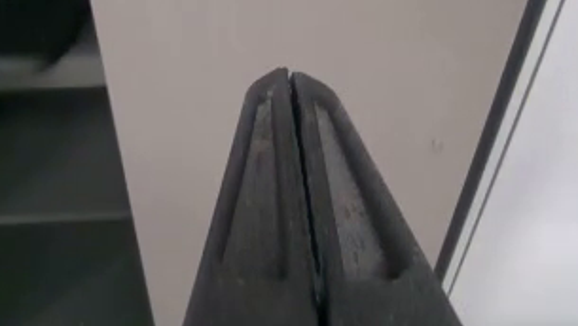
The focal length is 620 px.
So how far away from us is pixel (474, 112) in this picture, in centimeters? The distance between the lens and pixel (474, 112) is 48.2cm.
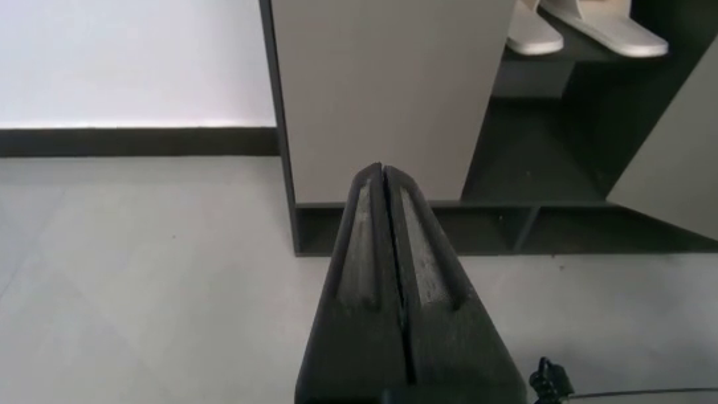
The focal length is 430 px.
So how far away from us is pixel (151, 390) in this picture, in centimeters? The distance between the lens and pixel (151, 390) is 64.7cm.
